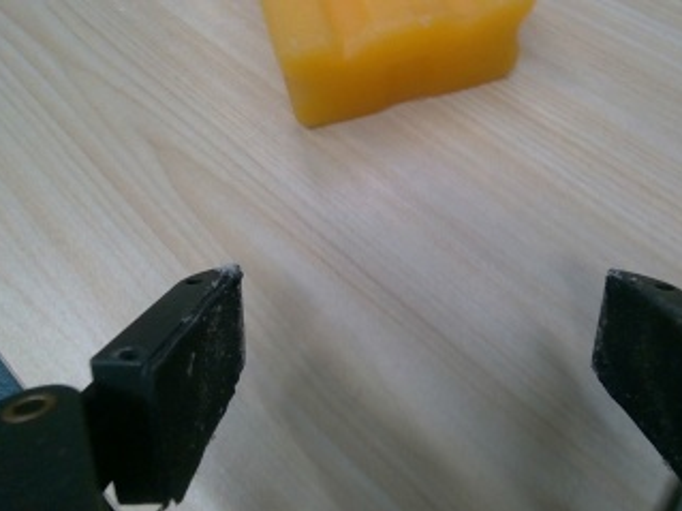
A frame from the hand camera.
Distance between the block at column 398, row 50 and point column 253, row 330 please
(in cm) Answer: They're about 8.3 centimetres apart.
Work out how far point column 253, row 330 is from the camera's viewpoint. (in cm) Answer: Around 12.3 centimetres.
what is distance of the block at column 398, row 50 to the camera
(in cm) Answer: Looks like 12.3 centimetres.
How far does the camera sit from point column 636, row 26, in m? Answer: Looks like 0.146 metres.
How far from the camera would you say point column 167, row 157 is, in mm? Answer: The camera is 146 millimetres from point column 167, row 157.
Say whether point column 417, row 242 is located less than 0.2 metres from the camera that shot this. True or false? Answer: True.
